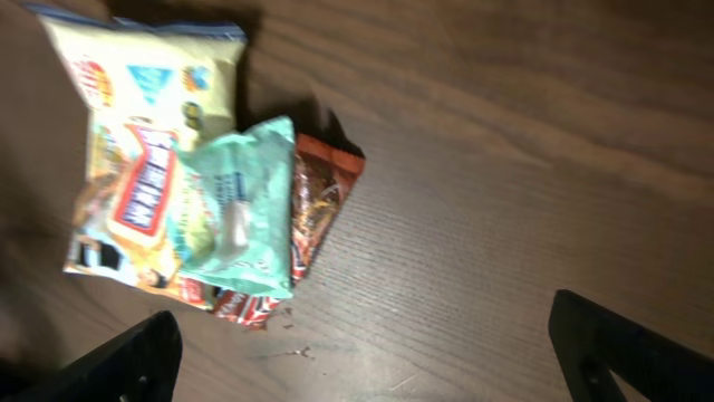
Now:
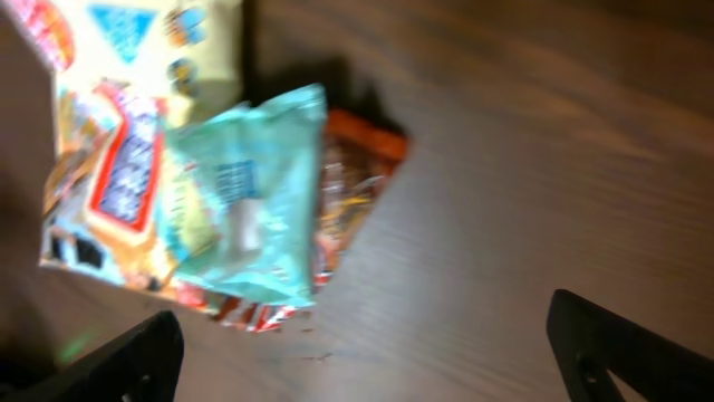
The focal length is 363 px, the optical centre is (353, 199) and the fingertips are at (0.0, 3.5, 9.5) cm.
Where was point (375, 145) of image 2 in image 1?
[337, 161]
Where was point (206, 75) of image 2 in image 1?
[210, 112]
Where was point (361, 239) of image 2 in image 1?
[330, 240]
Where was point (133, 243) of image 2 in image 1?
[146, 246]
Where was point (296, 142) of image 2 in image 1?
[275, 158]
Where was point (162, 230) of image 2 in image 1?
[170, 233]
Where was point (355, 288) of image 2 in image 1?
[327, 283]
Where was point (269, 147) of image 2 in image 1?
[255, 162]
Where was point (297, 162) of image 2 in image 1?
[276, 173]
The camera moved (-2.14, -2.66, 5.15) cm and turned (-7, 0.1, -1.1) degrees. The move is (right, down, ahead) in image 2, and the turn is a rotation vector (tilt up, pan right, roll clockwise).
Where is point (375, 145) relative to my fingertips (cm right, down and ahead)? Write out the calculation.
Match in image 1: (337, 161)
Lens distortion: small
With the camera's turn undone = (337, 161) rotated by (7, -0.1, 1.1) degrees = (337, 115)
Disparity in x = 337 − 375 = -38 px
Pixels from centre = 337 − 353 = -16 px
Depth = (focal length × move right − pixels from centre × move ahead) ÷ disparity = (363 × (-2.14) − (-16) × 5.15) ÷ (-38) = (-776.82 − (-82.4)) ÷ (-38) = -694.42 ÷ (-38) = 18.3 cm
Right of the camera = (x − centre x) × depth ÷ focal length = (375 − 353) × 18.3 ÷ 363 = 1.1 cm
Down from the camera = (y − centre y) × depth ÷ focal length = (145 − 199) × 18.3 ÷ 363 = -2.7 cm
Offset = (right, down, depth) − fingertips = (1.1, -2.7, 18.3) − (0.0, 3.5, 9.5) = (1.1, -6.2, 8.8) cm
If I closed now, would that point be between the fingertips? no
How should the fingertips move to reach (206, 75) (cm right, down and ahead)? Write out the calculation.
Match in image 1: (210, 112)
Lens distortion: small
With the camera's turn undone = (210, 112) rotated by (7, -0.1, 1.1) degrees = (206, 60)
Disparity in y = 60 − 75 = -15 px
Pixels from centre = 60 − 199 = -139 px
Depth = (focal length × move down − pixels from centre × move ahead) ÷ disparity = (363 × (-2.66) − (-139) × 5.15) ÷ (-15) = (-965.58 − (-715.85)) ÷ (-15) = -249.73 ÷ (-15) = 16.6 cm
Right of the camera = (x − centre x) × depth ÷ focal length = (206 − 353) × 16.6 ÷ 363 = -6.7 cm
Down from the camera = (y − centre y) × depth ÷ focal length = (75 − 199) × 16.6 ÷ 363 = -5.7 cm
Offset = (right, down, depth) − fingertips = (-6.7, -5.7, 16.6) − (0.0, 3.5, 9.5) = (-6.7, -9.2, 7.1) cm
If I closed now, would that point be between the fingertips? no
